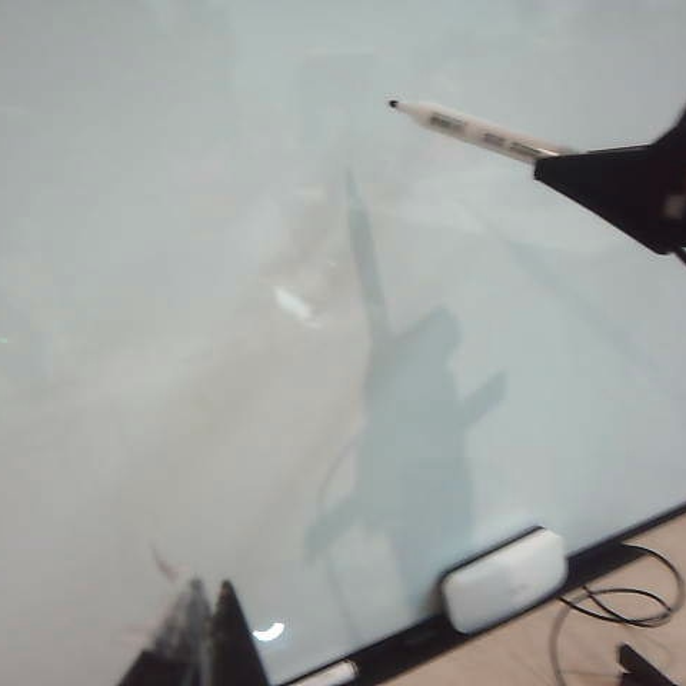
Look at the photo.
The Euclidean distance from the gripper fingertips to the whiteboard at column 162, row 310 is 359 millimeters.
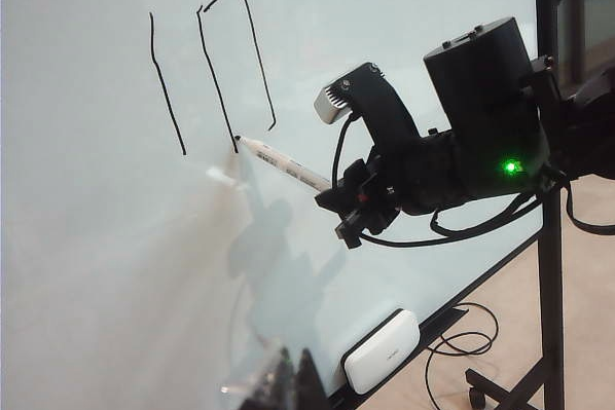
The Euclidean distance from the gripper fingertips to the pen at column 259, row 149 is 405 millimeters.
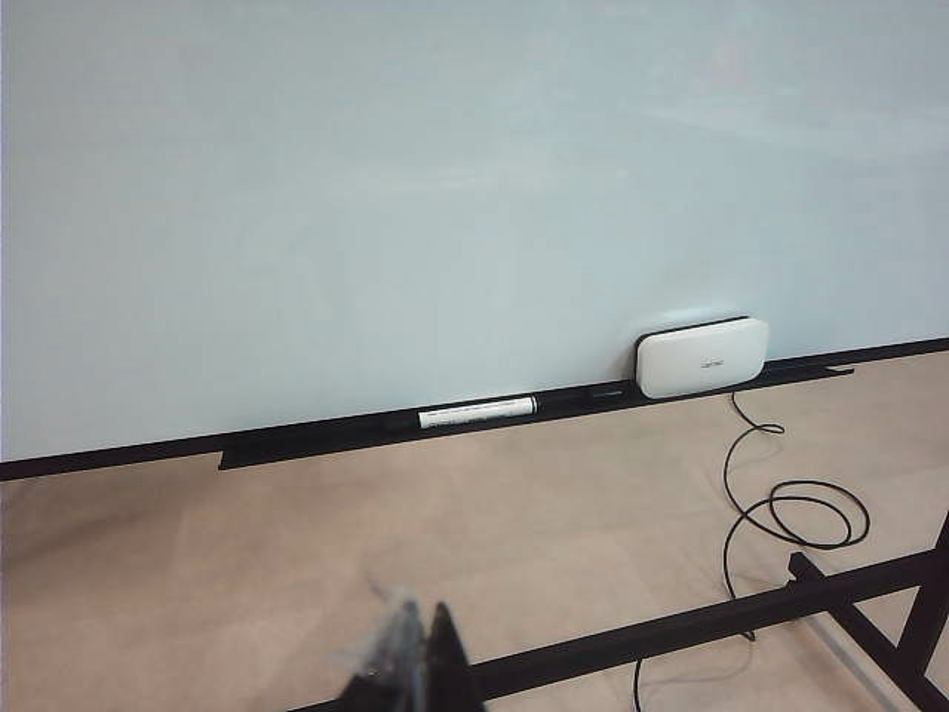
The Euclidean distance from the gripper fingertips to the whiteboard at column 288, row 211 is 446 millimeters.
